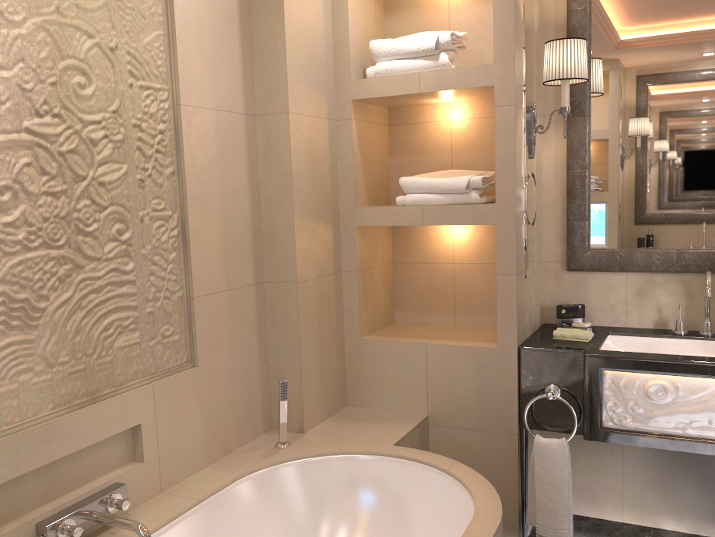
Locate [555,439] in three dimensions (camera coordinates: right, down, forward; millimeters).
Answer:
(748, 647, 2589)

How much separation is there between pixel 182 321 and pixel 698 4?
7.54ft

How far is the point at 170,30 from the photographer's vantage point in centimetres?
225

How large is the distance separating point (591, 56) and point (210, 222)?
5.66 ft

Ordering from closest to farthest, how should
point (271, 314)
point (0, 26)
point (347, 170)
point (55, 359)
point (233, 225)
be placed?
point (0, 26)
point (55, 359)
point (233, 225)
point (271, 314)
point (347, 170)

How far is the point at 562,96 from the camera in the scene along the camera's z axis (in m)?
2.71

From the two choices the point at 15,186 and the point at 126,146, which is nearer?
the point at 15,186

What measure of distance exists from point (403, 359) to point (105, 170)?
144 cm

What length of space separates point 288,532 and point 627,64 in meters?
2.26

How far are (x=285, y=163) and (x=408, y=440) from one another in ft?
3.84

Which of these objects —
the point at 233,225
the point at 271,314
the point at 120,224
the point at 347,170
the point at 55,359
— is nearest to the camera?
the point at 55,359

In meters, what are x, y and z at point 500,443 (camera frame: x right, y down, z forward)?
(0.58, 0.70, 2.75)

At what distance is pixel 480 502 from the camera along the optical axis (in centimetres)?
205

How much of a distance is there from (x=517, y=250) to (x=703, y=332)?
0.85 meters

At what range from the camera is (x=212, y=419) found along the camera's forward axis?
2446mm

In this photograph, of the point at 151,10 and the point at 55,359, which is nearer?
the point at 55,359

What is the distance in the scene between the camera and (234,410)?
8.40 feet

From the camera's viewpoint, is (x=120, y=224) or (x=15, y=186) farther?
(x=120, y=224)

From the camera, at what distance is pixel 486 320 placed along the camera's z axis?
10.2 ft

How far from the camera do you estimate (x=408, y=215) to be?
2.82 meters

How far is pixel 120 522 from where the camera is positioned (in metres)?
1.84

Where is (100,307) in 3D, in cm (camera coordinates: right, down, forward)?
(-75, 11, 202)

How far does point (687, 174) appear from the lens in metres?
2.77
